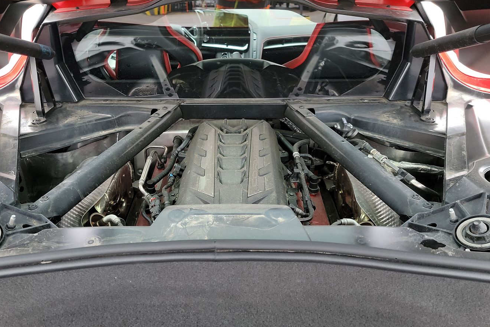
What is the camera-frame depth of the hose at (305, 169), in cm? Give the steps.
Edges: (305, 138), (310, 179)
Real span parallel to the image plane ≈ 12.0 cm
Span in the image = √((310 − 305)² + (179 − 138)²) = 41 px
Focal length ≈ 410 px
Depth = focal length × real span / span in the image = 410 × 12.0 / 41 = 120.0 cm
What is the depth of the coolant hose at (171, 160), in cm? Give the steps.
Edges: (182, 137), (148, 189)
Real span parallel to the image plane ≈ 18.9 cm
Span in the image = √((182 − 148)² + (189 − 137)²) = 62 px
Depth = focal length × real span / span in the image = 410 × 18.9 / 62 = 125.0 cm
